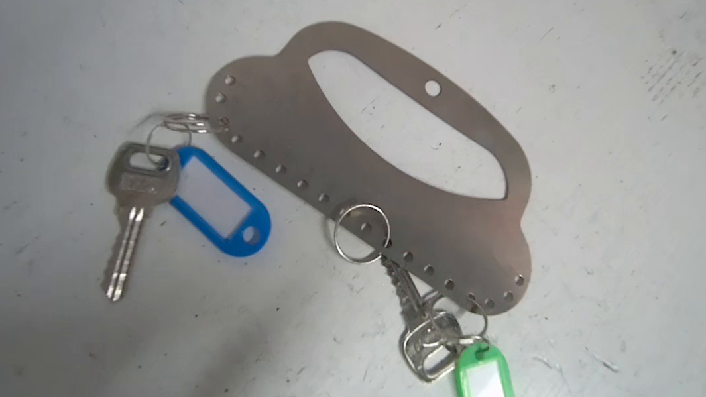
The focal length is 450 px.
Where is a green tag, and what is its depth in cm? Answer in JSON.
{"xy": [486, 392], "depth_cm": 17.7}
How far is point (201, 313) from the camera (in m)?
0.162
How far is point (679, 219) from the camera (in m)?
0.221
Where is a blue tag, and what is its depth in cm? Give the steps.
Position in the image: (234, 220)
Edge pixels: (180, 170), (262, 247)
Span in pixels = sqrt((262 - 180)^2 + (247 - 170)^2) = 112 px
Real span ≈ 4.2 cm
Distance from the camera = focal length * real span / span in pixels = 450 * 4.2 / 112 = 16.9 cm
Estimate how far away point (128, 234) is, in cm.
16.3
